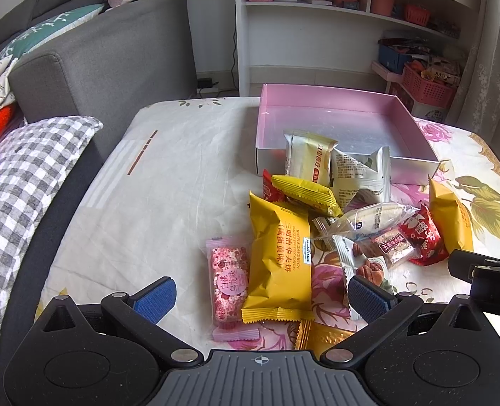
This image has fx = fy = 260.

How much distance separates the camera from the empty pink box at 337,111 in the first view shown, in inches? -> 17.5 in
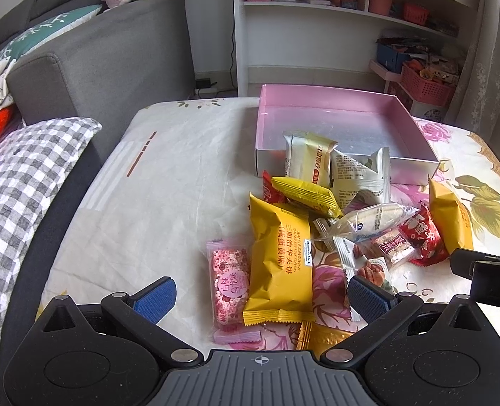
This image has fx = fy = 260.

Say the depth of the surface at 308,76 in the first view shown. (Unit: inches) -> 47.4 in
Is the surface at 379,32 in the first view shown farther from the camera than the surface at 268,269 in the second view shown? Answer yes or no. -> yes
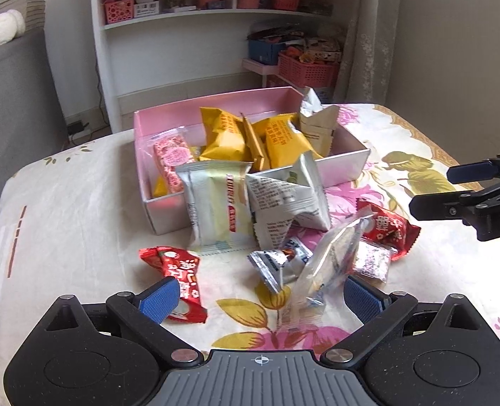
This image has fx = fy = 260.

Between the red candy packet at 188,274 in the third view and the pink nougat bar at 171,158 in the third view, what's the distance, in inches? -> 4.7 in
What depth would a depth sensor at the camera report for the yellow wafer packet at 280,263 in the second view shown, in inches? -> 8.0 in
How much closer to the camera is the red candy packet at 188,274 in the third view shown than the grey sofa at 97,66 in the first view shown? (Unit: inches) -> 9.5 in
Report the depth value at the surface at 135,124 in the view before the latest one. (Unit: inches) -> 17.9 in
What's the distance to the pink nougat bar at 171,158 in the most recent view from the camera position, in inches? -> 9.9 in
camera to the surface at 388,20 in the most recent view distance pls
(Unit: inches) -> 27.2 in
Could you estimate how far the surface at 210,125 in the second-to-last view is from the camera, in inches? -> 16.9 in
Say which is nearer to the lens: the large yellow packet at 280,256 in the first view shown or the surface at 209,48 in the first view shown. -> the large yellow packet at 280,256 in the first view shown
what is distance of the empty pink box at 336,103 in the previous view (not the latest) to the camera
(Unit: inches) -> 17.5 in
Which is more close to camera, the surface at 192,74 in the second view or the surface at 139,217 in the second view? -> the surface at 139,217 in the second view
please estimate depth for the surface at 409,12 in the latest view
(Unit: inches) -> 25.6 in
